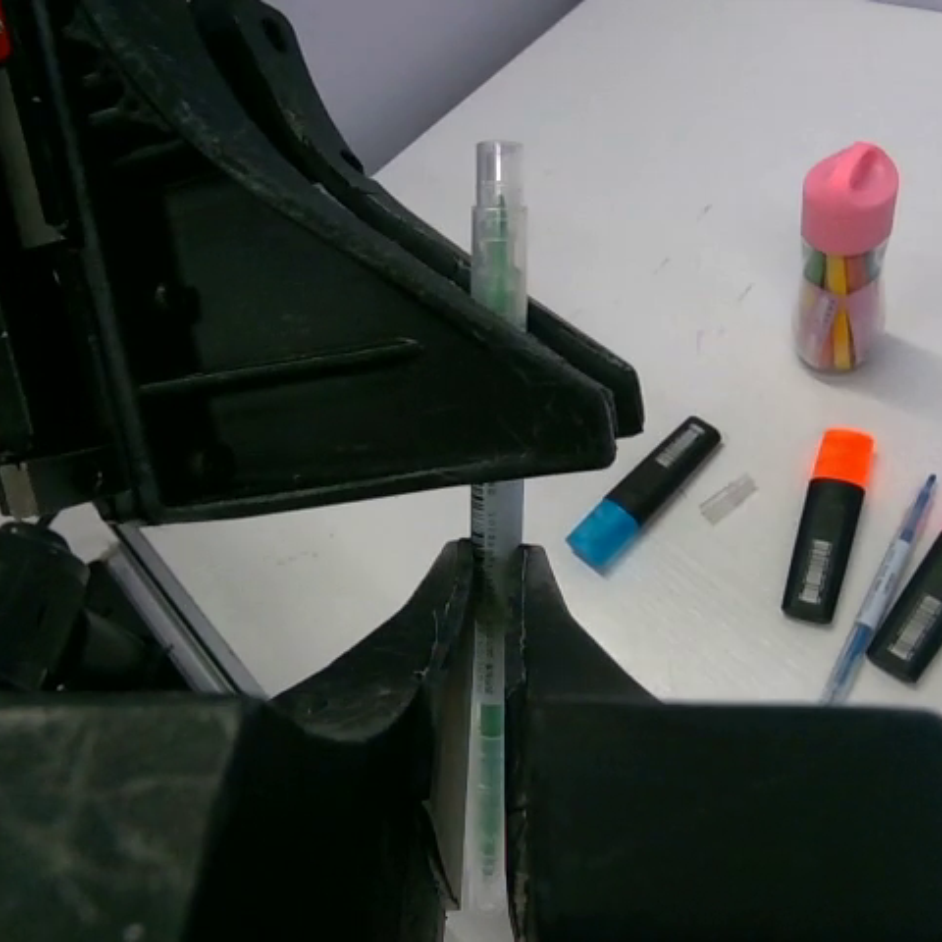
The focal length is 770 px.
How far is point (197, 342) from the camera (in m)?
0.135
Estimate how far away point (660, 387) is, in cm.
47.2
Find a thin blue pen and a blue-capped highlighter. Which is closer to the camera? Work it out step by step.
Thin blue pen: at (897, 554), depth ≈ 36.9 cm
Blue-capped highlighter: at (619, 519), depth ≈ 41.5 cm
Comparison: 36.9 < 41.5
Answer: thin blue pen
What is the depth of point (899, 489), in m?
0.394
